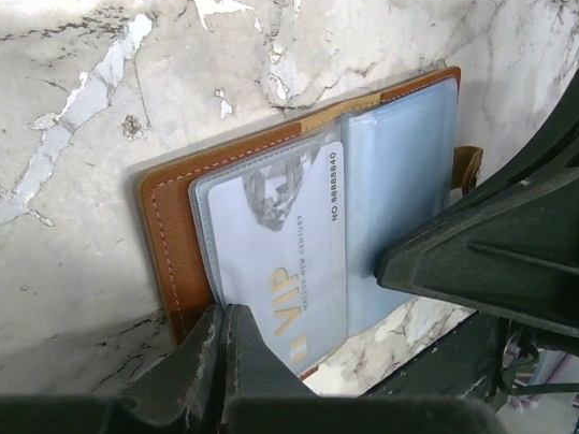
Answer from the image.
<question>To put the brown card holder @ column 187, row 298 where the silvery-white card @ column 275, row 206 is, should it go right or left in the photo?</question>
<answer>right</answer>
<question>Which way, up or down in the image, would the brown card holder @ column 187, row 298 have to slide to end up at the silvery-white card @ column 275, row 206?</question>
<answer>up</answer>
